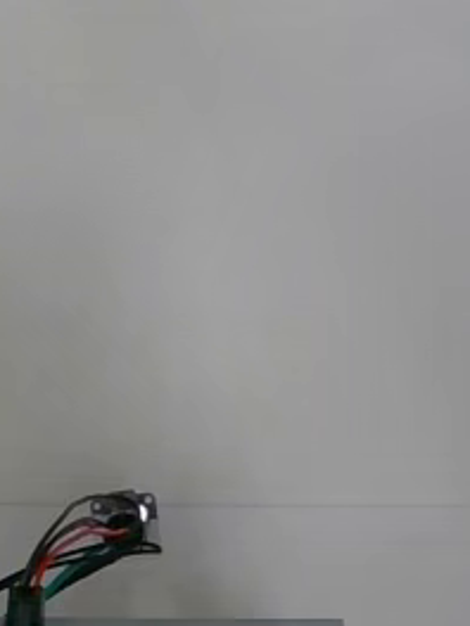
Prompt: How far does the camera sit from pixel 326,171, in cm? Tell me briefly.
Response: It's roughly 72.4 centimetres from the lens.

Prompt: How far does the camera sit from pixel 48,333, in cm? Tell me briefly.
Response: It's roughly 60.8 centimetres from the lens.

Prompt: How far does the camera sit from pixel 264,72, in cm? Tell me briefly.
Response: It's roughly 80.4 centimetres from the lens.

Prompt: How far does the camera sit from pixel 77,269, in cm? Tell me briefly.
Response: It's roughly 64.7 centimetres from the lens.

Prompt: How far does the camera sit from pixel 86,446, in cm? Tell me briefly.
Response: It's roughly 55.3 centimetres from the lens.

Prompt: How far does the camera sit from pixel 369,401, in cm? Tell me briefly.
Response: It's roughly 58.8 centimetres from the lens.

